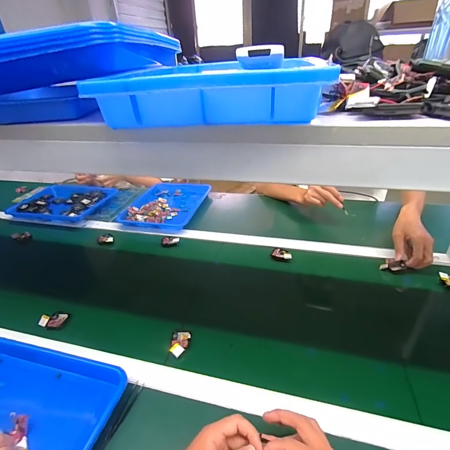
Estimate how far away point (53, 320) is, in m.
0.621
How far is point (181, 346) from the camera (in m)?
0.545
